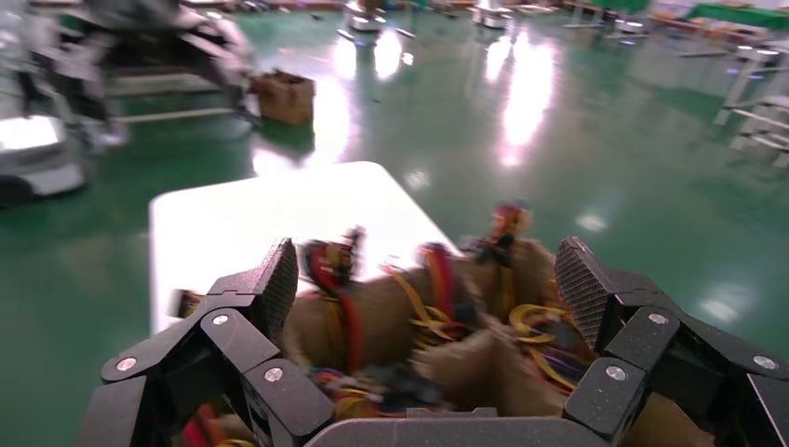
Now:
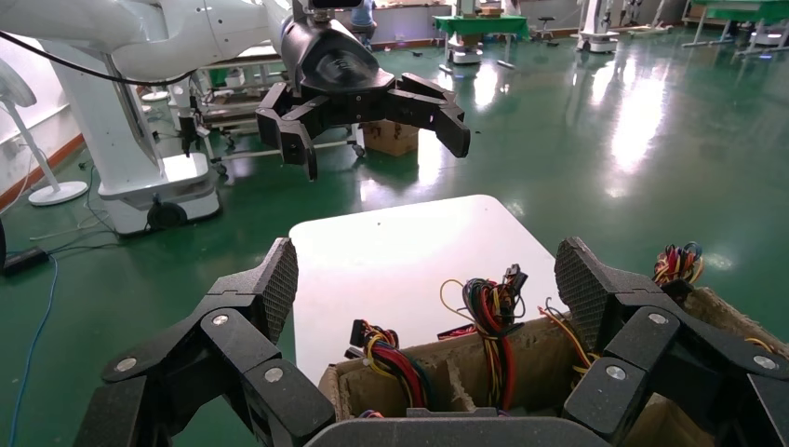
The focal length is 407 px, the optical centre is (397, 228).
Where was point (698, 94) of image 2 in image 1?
[576, 72]
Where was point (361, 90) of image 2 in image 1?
moved
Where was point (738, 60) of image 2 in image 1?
[606, 44]
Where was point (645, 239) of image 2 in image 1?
[527, 204]
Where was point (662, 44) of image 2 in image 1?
[549, 24]
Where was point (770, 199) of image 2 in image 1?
[627, 167]
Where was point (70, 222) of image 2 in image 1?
out of view
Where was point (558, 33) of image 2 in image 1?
[457, 5]
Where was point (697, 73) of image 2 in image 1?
[576, 53]
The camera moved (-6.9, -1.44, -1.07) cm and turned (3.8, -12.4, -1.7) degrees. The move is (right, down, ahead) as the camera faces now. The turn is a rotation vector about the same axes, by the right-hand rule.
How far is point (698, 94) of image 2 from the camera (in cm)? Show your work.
Match in image 1: (576, 72)
Lens distortion: small
With the camera's turn undone = (576, 72) rotated by (-3.8, 12.4, 1.7) degrees = (693, 91)
Parallax in x = 693 − 698 = -5 px, too small to triangulate
Estimated depth ≈ 367.6 cm
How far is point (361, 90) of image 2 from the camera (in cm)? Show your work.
Match in image 1: it moved, so can't triangulate
Estimated depth ≈ 31.2 cm
